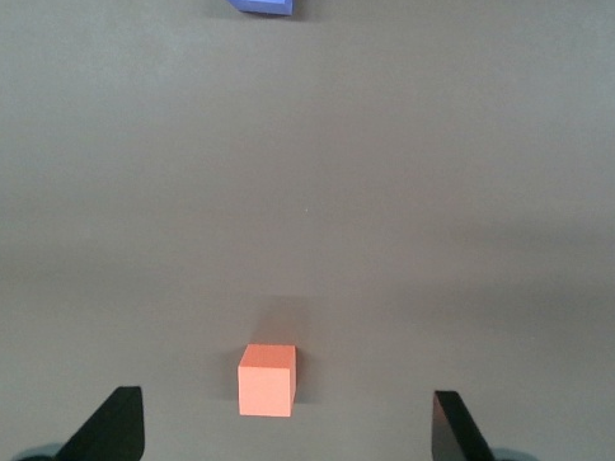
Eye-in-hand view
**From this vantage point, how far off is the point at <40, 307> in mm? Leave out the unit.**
639

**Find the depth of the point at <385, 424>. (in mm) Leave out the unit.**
644

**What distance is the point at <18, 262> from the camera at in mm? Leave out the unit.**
626

